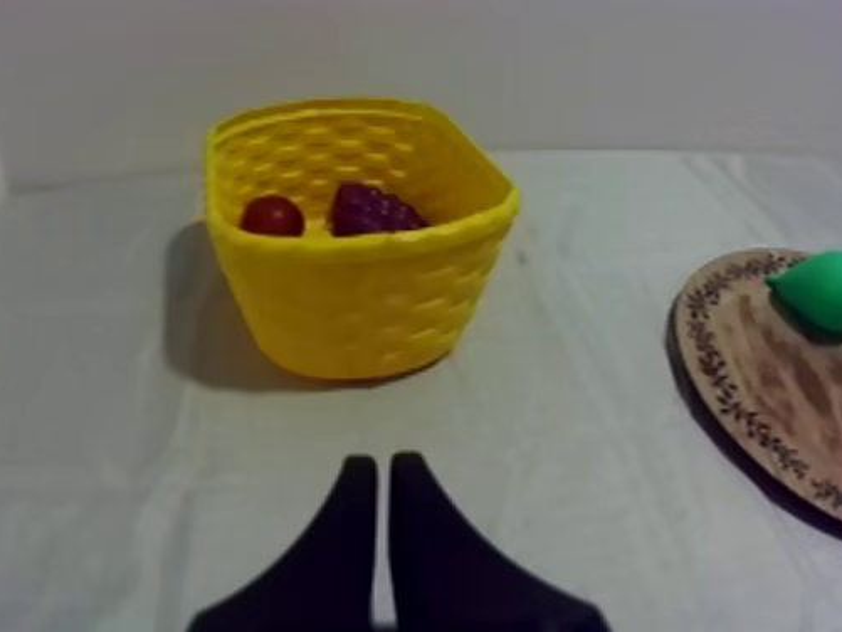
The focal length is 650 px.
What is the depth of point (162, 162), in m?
0.68
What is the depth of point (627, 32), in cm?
63.0
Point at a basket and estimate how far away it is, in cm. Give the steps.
Position in the image: (357, 288)
Opposite edges: (210, 240), (503, 240)
Size in the image = 503 - 210 = 293 px
Actual size ≈ 16.5 cm
Depth = focal length × actual size / size in the image = 650 × 16.5 / 293 = 36.6 cm
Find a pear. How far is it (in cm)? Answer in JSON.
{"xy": [824, 289], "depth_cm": 39.9}
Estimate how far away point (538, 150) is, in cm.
69.1
